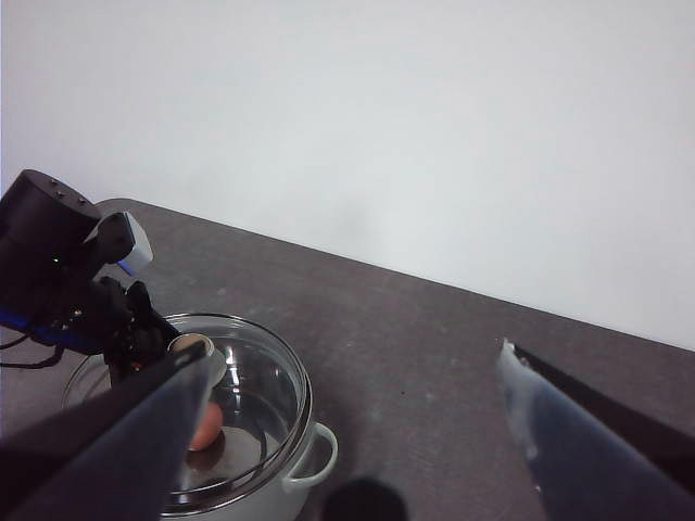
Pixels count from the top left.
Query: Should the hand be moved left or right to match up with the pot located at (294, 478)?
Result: Easy: left.
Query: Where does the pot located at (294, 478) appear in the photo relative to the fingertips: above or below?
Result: The pot located at (294, 478) appears below the fingertips in the photo.
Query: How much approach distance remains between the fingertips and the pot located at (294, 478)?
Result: Around 244 mm forward.
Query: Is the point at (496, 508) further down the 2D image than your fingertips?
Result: Yes.
